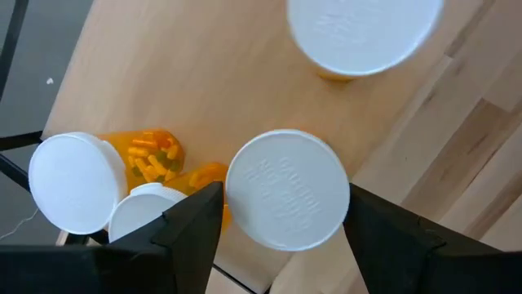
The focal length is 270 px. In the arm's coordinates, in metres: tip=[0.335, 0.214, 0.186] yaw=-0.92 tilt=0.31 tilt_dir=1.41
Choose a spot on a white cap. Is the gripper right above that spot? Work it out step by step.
White cap: pixel (287, 184)
Spot straight below the gripper: (287, 195)
Offset right in the picture: about 0.003 m
Offset up in the picture: about 0.010 m
Picture right, in the arm's axes = (cos(yaw), sin(yaw)) = (cos(-0.92), sin(-0.92)) = (0.606, -0.796)
Picture up, in the arm's axes = (-sin(yaw), cos(yaw)) = (0.796, 0.606)
Move = offset right * picture right + offset up * picture up = 0.003 * (0.606, -0.796) + 0.010 * (0.796, 0.606) = (0.010, 0.004) m
New position = tip + move = (0.335, 0.214) + (0.010, 0.004) = (0.345, 0.218) m
Length of the move = sqrt(0.010^2 + 0.004^2) = 0.011 m
Lined up (within 0.02 m)? 0.011 < 0.02, so yes
